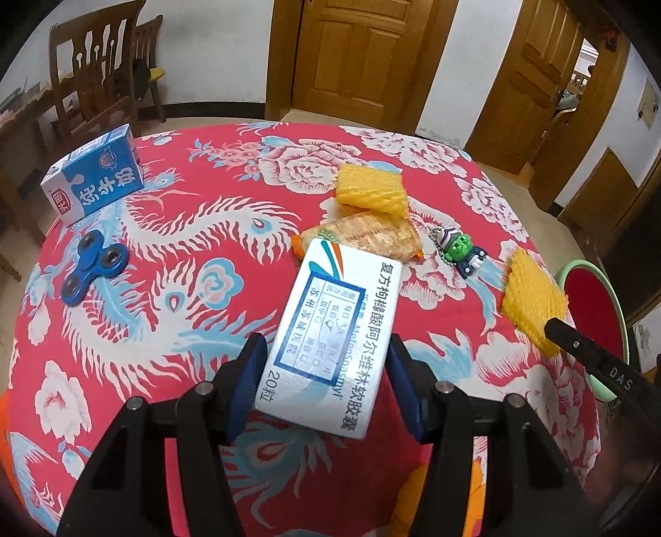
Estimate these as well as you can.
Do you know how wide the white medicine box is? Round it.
5 cm
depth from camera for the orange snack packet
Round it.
16 cm
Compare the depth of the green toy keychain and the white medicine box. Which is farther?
The green toy keychain
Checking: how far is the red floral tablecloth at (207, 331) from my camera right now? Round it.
13 cm
